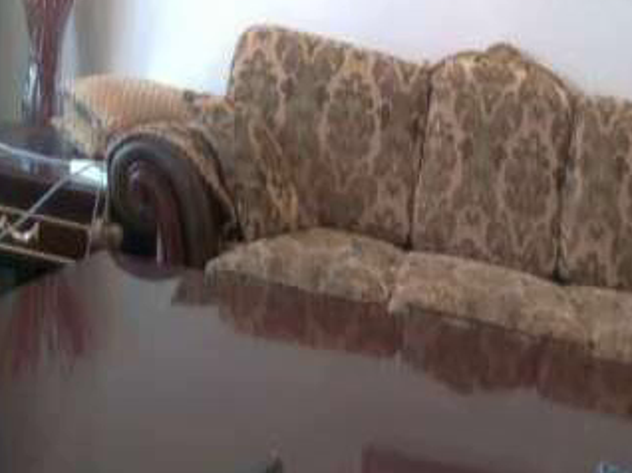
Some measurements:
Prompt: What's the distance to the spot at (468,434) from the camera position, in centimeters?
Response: 96.6

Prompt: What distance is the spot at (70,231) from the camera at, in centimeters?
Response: 209.9

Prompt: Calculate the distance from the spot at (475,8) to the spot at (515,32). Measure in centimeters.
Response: 17.5

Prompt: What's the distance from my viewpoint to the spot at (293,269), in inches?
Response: 72.6

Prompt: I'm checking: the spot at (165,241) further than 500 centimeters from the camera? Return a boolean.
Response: false

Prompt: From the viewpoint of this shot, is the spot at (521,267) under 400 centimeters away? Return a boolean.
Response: true

